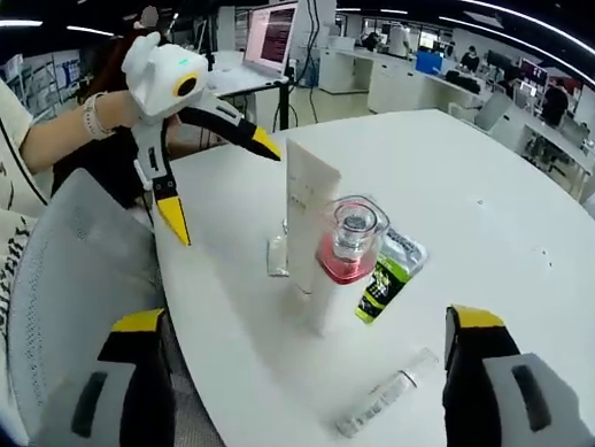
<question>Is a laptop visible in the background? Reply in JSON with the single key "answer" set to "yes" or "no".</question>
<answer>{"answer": "yes"}</answer>
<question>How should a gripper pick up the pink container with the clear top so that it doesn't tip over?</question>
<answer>Grip its sides gently, lift straight up</answer>
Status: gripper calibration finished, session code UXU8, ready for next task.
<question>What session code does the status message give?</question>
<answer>UXU8</answer>
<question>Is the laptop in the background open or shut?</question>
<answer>Open</answer>
<question>Which of these two is further from the camera: the small white tube near 278,256, the tall white tube near 313,205?</question>
<answer>The small white tube.</answer>
<question>Any idea how far the tall white tube near 313,205 is from the small white tube near 278,256? Round it.</question>
<answer>16 centimeters.</answer>
